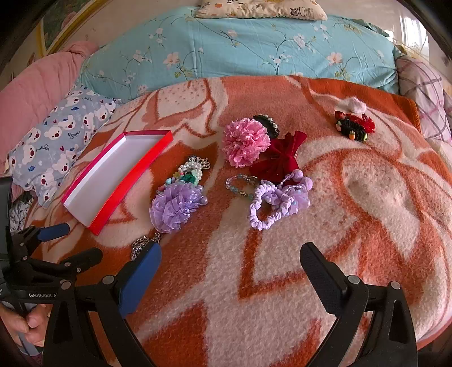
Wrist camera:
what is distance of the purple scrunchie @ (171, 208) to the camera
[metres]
approx. 0.227 metres
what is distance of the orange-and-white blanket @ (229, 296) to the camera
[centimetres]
approx. 14.4 centimetres
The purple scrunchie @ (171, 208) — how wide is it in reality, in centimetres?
approx. 8.1 centimetres
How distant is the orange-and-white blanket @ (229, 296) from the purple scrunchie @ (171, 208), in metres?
approx. 0.137 metres
